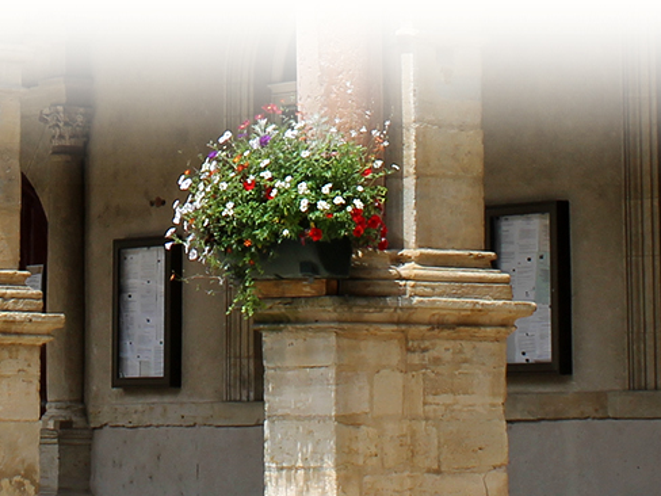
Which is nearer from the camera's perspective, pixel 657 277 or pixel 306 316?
pixel 306 316

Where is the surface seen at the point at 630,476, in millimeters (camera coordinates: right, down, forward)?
(1333, 1026, 11313)

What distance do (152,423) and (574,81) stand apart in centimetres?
313

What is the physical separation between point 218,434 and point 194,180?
489cm

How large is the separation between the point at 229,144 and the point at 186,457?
514cm

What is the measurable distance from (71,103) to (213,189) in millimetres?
5636

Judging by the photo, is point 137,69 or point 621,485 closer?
point 621,485

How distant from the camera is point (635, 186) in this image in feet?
37.3

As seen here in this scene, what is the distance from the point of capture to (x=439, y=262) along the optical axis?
25.9ft

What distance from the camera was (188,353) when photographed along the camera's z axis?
13.0 meters

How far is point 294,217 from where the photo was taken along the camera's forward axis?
7.63 meters

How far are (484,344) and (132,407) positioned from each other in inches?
220

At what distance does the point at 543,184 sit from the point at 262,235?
13.8 ft

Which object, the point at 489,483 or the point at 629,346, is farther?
the point at 629,346

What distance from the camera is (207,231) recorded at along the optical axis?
26.2 ft

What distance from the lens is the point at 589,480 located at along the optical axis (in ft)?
37.6

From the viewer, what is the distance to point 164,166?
1313cm

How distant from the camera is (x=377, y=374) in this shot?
776cm

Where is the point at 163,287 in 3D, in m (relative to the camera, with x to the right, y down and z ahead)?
(-0.90, 0.22, 13.21)

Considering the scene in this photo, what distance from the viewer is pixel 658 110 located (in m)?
11.4

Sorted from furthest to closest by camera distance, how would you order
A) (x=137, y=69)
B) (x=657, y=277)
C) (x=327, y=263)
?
(x=137, y=69), (x=657, y=277), (x=327, y=263)

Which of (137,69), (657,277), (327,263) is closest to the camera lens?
(327,263)

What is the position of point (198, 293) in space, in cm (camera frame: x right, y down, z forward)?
(-69, 24, 1300)
